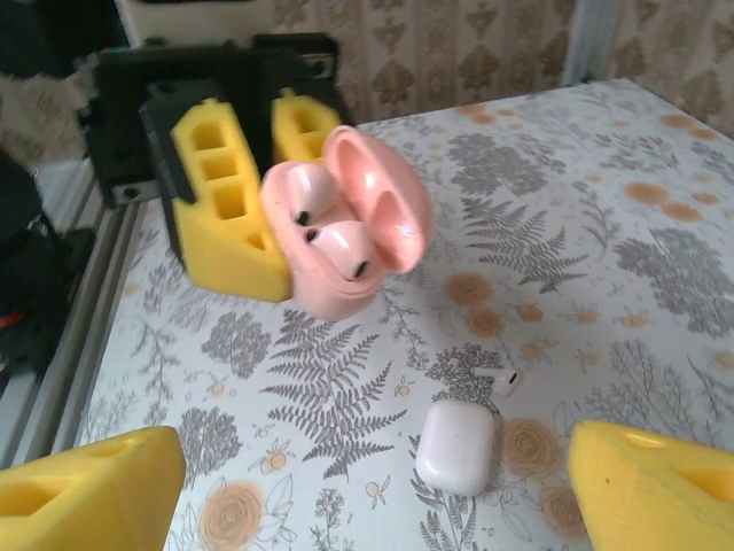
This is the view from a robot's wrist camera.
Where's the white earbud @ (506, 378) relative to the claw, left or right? right
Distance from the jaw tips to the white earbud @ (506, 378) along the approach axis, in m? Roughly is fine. 0.18 meters
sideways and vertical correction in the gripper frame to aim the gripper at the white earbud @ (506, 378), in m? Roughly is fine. right: 0.10 meters, down: 0.13 meters
